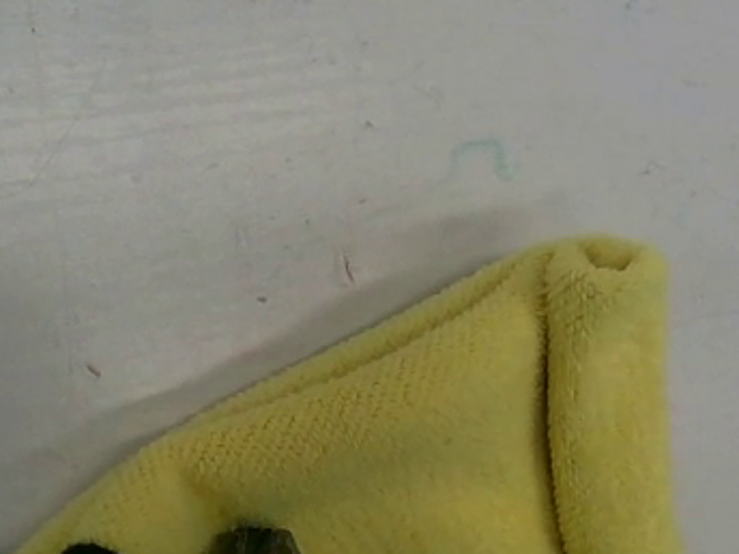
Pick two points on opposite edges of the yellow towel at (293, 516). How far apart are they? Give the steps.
Real size: about 12.3 cm
Endpoints: (24, 547), (669, 473)
Size in the image = sqrt((669 - 24)^2 + (547 - 473)^2) = 649 px
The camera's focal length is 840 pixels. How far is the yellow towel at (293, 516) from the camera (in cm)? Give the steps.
Distance from the camera = focal length * real size / size in the image = 840 * 12.3 / 649 = 15.9 cm
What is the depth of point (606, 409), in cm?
15.8
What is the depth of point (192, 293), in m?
0.144
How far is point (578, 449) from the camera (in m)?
0.160
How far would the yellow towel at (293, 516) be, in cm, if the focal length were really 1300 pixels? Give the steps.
Distance from the camera = focal length * real size / size in the image = 1300 * 12.3 / 649 = 24.6 cm
